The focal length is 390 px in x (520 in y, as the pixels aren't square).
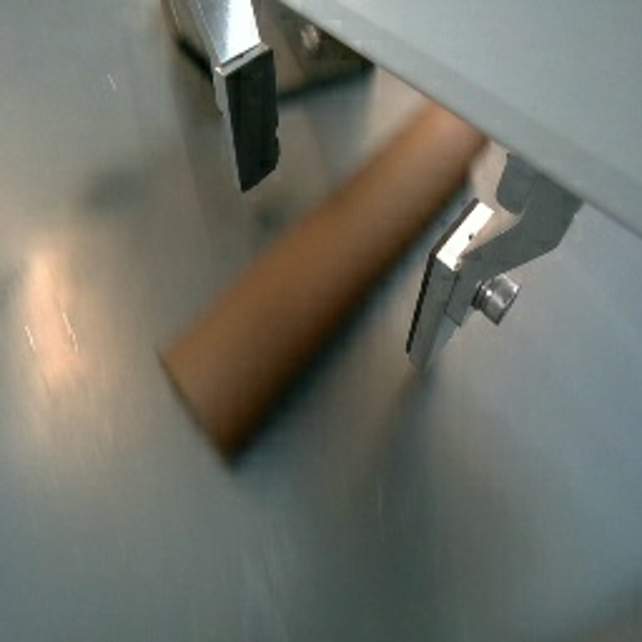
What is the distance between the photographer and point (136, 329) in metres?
0.150

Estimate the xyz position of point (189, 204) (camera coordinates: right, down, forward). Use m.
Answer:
(-0.057, -0.040, 0.180)

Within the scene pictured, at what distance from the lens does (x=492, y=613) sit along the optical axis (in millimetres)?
105

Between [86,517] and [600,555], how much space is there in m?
0.152

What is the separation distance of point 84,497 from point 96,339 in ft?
0.150

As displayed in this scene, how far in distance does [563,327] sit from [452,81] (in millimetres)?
108

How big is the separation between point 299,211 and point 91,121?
0.416ft

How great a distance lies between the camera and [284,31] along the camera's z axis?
23.4cm

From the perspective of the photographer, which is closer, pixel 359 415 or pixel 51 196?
pixel 359 415

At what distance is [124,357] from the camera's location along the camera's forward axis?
14.4 cm

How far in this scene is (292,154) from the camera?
19.4 centimetres

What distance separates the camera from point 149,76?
228 millimetres

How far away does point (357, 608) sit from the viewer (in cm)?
10.7

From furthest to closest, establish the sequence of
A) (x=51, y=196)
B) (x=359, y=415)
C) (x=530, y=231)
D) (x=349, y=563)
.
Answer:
(x=51, y=196) > (x=359, y=415) > (x=349, y=563) > (x=530, y=231)

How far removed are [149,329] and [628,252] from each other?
196 mm

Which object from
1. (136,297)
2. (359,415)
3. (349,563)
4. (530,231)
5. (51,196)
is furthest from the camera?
(51,196)

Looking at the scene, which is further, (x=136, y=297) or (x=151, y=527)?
(x=136, y=297)

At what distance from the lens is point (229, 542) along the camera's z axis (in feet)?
0.377

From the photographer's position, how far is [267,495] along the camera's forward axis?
0.397 feet

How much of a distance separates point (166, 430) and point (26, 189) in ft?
0.424

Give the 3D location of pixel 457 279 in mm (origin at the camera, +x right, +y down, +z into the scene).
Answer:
(40, -9, 109)

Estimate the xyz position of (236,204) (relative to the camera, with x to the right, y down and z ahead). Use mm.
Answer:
(-35, -40, 179)

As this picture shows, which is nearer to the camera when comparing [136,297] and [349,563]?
[349,563]
